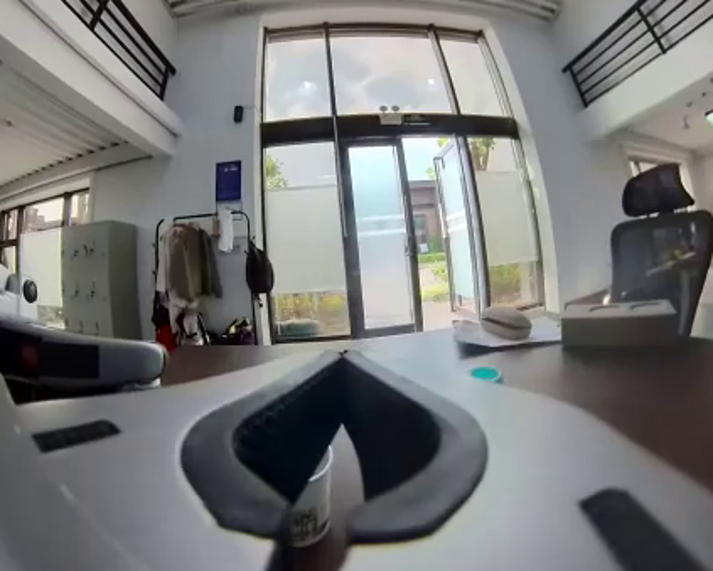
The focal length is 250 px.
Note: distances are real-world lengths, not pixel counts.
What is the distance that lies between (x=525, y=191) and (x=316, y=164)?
9.204ft

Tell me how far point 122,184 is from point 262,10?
3155 mm

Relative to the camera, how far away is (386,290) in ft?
9.727

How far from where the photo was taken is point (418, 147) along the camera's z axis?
9.694 ft

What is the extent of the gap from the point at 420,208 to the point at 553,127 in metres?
2.277

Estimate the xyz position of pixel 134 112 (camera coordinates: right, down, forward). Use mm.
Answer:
(-2148, -1543, 1529)

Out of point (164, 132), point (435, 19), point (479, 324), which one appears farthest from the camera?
point (435, 19)

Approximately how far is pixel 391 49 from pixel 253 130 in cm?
238.0

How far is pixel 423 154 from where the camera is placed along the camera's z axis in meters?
2.986

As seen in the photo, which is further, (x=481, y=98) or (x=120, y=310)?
(x=481, y=98)

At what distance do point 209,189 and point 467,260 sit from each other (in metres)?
3.225

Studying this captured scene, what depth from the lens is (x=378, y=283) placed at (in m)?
2.946

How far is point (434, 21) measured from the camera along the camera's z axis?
8.055ft

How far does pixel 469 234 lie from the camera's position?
9.909ft

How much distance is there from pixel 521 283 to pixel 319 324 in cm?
262.8

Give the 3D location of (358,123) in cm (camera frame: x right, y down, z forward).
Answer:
(4.0, -192.9, 263.9)

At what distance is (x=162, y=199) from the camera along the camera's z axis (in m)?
2.337

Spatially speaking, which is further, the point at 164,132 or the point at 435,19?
the point at 435,19

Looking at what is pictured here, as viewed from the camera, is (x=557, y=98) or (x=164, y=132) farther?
(x=557, y=98)

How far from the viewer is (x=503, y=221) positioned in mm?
2968

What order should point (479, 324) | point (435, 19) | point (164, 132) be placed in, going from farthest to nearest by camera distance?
1. point (435, 19)
2. point (164, 132)
3. point (479, 324)

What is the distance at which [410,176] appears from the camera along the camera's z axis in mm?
3006

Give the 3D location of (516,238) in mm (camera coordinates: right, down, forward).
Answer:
(2103, -537, 3004)
